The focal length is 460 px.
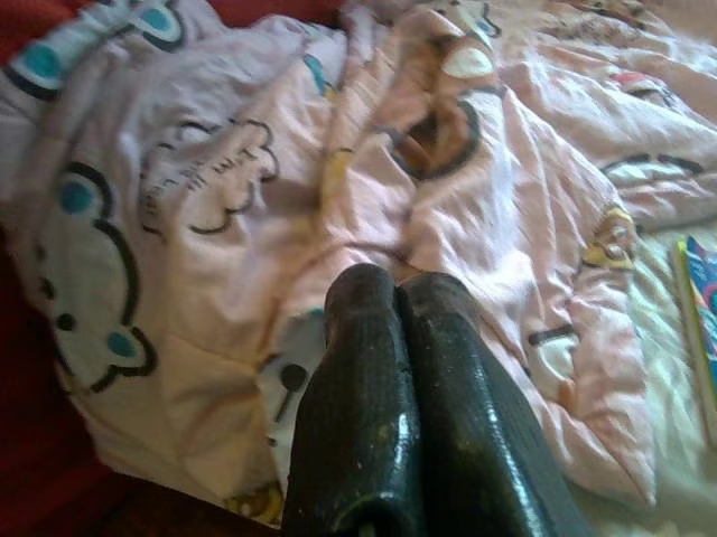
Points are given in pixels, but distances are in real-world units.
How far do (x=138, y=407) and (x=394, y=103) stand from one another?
0.35 metres

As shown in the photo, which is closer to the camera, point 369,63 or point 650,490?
point 650,490

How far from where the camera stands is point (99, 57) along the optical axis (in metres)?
0.38

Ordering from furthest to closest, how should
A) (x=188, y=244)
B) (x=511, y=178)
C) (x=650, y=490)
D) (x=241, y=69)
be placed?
(x=241, y=69), (x=511, y=178), (x=188, y=244), (x=650, y=490)

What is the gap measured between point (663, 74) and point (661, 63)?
0.082 ft

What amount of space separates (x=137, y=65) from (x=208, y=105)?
0.07m

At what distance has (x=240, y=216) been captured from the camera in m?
0.35

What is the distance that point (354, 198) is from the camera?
1.015 ft

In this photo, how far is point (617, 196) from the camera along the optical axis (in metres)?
0.41

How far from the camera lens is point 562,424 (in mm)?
297

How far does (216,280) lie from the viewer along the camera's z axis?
327 millimetres

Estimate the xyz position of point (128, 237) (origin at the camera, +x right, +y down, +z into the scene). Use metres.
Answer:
(-0.187, -0.022, 0.367)

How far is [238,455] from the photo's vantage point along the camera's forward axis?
33.0 centimetres

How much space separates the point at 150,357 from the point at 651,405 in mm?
389

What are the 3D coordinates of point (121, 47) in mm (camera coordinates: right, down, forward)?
(-201, -187, 384)

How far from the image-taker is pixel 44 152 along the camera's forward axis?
370mm

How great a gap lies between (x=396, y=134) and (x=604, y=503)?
0.29 metres

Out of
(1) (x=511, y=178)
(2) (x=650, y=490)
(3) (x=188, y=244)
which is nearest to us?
(2) (x=650, y=490)

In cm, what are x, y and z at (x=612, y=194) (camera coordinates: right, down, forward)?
(23.5, -6.6, 41.1)

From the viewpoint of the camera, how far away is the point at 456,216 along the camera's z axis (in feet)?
1.03

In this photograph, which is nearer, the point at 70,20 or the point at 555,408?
the point at 555,408

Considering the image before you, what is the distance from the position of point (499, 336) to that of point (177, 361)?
0.764ft

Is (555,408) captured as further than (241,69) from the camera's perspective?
No
